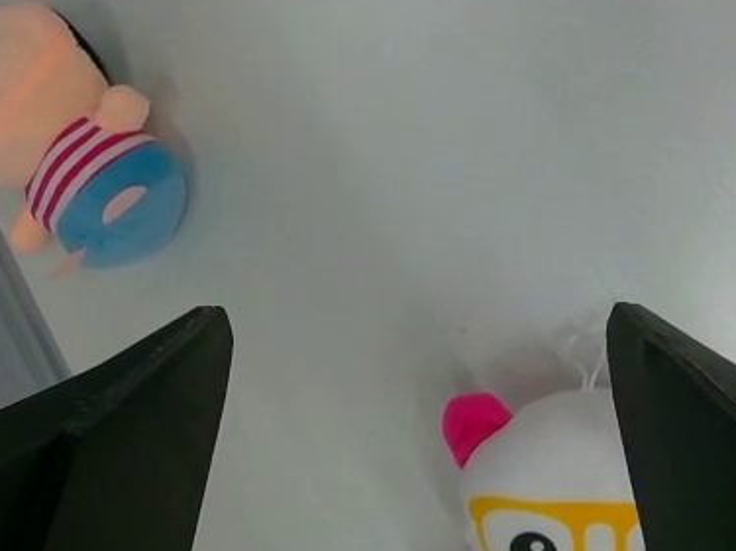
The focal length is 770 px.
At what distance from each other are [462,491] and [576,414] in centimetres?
6.8

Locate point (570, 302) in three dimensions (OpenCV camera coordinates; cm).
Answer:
(11.0, 1.5, 41.3)

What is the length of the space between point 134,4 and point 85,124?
0.104 m

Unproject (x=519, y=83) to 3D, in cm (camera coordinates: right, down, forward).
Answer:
(8.2, -10.5, 40.9)

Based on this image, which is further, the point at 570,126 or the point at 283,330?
the point at 283,330

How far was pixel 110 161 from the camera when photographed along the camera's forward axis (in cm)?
44.1

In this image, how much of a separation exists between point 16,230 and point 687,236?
393 millimetres

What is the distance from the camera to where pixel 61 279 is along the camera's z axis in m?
0.547

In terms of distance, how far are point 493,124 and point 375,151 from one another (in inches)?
2.83

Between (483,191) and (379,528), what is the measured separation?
0.214 meters

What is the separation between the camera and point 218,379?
142mm

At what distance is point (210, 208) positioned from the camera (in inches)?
19.43

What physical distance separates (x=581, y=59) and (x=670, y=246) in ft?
0.356

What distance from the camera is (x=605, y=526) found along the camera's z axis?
34.2 cm

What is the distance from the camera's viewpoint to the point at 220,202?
1.609 feet

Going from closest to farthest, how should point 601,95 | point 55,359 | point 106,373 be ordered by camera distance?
point 106,373 → point 601,95 → point 55,359

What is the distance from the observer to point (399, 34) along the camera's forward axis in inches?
16.99

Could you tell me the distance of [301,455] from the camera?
490mm

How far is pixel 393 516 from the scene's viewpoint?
470 mm

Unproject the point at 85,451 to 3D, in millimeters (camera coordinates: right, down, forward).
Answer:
(-32, 20, 89)

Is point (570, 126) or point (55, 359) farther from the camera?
point (55, 359)

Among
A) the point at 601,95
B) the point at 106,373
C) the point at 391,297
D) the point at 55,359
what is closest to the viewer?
the point at 106,373
